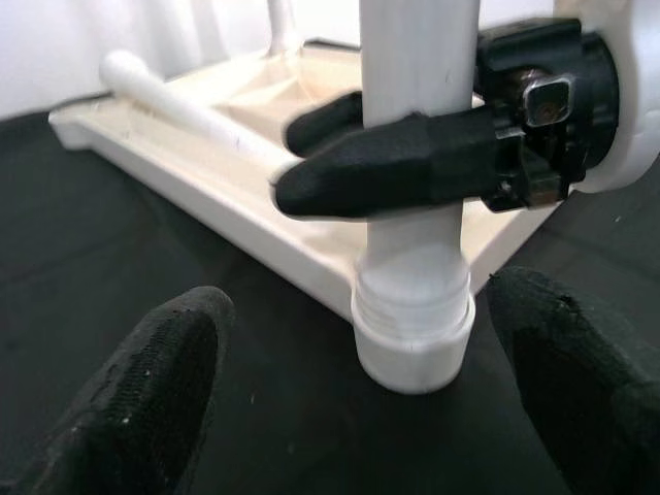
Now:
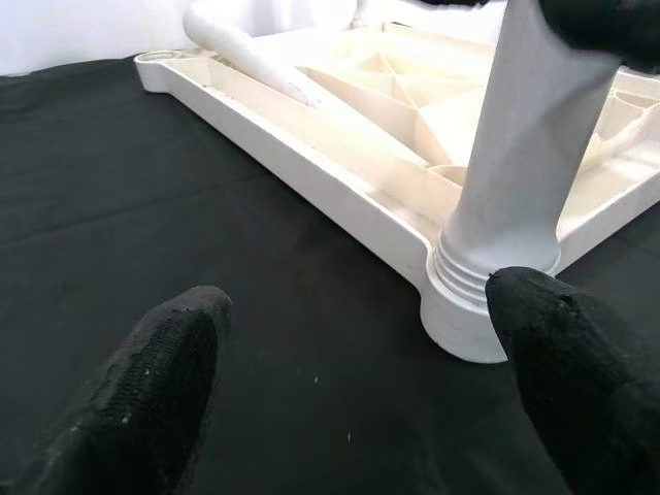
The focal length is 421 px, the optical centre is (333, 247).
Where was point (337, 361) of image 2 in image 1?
[277, 412]
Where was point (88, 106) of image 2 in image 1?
[3, 172]
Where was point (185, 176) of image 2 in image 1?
[111, 235]
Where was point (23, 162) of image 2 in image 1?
out of view
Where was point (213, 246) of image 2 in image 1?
[144, 308]
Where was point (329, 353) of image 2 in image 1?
[268, 404]
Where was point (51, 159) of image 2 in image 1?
out of view
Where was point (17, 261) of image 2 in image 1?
out of view
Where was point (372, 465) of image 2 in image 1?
out of view
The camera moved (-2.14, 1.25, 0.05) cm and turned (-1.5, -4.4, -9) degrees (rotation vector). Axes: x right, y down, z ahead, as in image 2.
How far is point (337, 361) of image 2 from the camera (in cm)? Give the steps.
Same point in image 1: (277, 412)
Lens distortion: small
Without the rotation = (277, 412) rotated by (1.5, 4.4, 9) degrees = (286, 390)
Disparity in x = 286 − 337 = -51 px
Pixels from centre = 286 − 333 = -47 px
Depth = (focal length × move right − pixels from centre × move ahead) ÷ disparity = (421 × (-2.14) − (-47) × 0.05) ÷ (-51) = (-900.94 − (-2.35)) ÷ (-51) = -898.59 ÷ (-51) = 17.6 cm
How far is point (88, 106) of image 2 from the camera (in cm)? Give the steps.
Same point in image 1: (3, 172)
Lens distortion: small
Without the rotation = (3, 172) rotated by (1.5, 4.4, 9) degrees = (66, 119)
Disparity in x = 66 − 88 = -22 px
Pixels from centre = 66 − 333 = -267 px
Depth = (focal length × move right − pixels from centre × move ahead) ÷ disparity = (421 × (-2.14) − (-267) × 0.05) ÷ (-22) = (-900.94 − (-13.35)) ÷ (-22) = -887.59 ÷ (-22) = 40.3 cm
